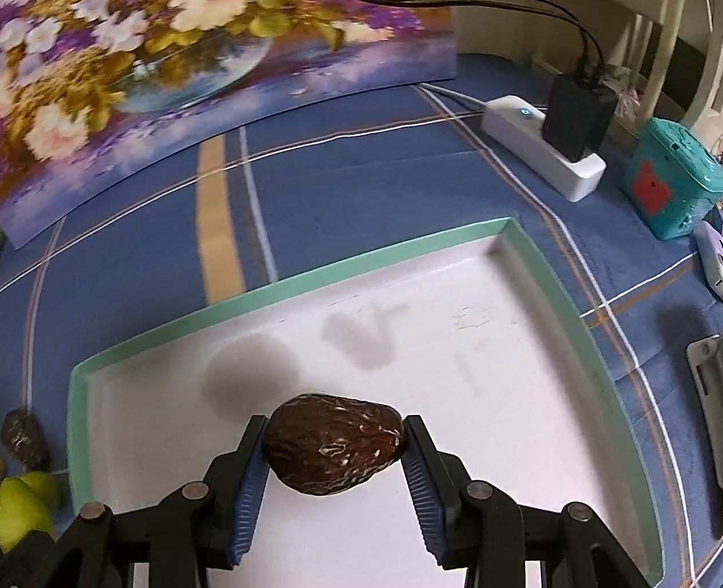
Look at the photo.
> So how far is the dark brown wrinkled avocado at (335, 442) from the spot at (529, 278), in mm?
159 mm
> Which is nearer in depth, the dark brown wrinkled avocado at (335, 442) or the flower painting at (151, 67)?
the dark brown wrinkled avocado
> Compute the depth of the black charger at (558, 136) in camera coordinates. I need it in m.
0.229 m
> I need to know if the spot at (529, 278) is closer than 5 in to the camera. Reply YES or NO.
NO
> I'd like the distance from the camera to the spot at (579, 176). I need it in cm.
23.0 cm
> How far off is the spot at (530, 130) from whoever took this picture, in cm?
25.4 cm
